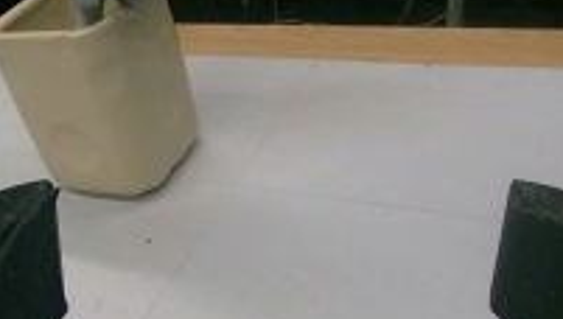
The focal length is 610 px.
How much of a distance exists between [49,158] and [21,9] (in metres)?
0.085

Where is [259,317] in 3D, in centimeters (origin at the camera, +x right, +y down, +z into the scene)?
(-1.1, 7.2, 27.1)

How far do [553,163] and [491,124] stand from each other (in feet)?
0.155

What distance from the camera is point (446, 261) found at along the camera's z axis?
0.284 metres

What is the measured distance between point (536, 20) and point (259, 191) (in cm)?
175.6

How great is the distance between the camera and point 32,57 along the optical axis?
30.4 cm

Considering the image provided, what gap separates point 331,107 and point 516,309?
1.032ft

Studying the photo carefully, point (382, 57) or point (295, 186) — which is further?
point (382, 57)

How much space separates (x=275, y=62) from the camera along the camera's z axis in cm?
47.0

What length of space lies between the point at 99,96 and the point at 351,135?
15.3 cm

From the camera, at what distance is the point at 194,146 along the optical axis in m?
0.392

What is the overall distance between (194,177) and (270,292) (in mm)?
106

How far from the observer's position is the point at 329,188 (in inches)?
13.30

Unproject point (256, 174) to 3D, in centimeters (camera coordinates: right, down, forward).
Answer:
(-1.6, 0.9, 35.8)

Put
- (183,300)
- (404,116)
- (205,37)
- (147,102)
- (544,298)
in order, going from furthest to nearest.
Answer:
(205,37)
(404,116)
(147,102)
(183,300)
(544,298)

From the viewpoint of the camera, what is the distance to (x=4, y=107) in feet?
1.573

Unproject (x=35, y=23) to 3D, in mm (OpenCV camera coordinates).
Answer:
(-143, -79, 347)

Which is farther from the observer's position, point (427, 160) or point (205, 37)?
point (205, 37)

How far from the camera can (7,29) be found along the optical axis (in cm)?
32.3

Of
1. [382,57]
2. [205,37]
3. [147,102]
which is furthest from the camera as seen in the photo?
[205,37]

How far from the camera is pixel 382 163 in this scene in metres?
0.350

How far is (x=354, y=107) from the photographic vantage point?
15.82 inches

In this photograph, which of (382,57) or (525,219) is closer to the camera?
(525,219)
